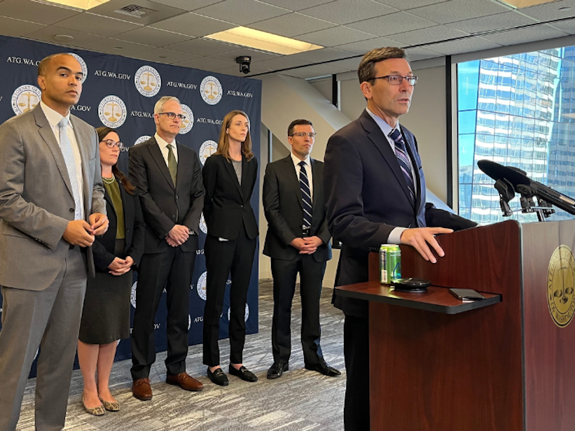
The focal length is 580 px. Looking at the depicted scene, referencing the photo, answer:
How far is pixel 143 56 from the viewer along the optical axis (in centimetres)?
740

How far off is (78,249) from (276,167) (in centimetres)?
187

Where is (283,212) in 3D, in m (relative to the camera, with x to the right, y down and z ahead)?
(-0.03, -0.02, 4.24)

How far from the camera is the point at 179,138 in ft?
16.1

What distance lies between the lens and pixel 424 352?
5.52 ft

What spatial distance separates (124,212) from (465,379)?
2569mm

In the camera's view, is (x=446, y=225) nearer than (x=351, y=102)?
Yes

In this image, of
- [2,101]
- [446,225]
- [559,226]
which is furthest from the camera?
[2,101]

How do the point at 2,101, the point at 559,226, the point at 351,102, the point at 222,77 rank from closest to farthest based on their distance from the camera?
the point at 559,226 < the point at 2,101 < the point at 222,77 < the point at 351,102

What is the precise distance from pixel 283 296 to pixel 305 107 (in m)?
4.49

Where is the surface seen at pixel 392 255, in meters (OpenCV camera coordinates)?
(0.31, 0.12, 1.69)

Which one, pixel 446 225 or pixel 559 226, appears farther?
pixel 446 225

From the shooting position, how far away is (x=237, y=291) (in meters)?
4.18

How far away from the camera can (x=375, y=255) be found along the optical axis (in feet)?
5.95

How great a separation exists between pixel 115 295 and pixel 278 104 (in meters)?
5.52

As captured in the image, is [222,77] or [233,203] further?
[222,77]

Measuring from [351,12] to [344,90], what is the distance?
2979 millimetres

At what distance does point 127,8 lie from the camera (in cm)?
541

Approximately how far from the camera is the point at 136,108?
4.66 metres

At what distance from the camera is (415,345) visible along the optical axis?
1.70 m

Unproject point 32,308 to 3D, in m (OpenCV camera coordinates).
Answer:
(-1.12, 0.41, 2.53)

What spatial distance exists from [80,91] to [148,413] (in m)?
1.88

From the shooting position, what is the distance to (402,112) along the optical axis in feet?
6.56
